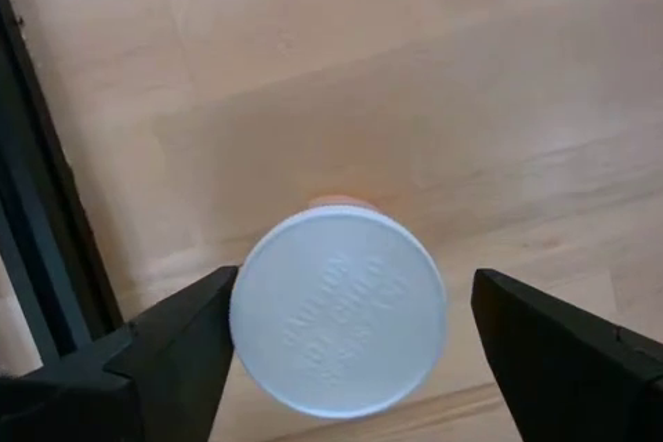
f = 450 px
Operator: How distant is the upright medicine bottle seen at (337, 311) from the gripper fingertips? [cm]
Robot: 2.1 cm
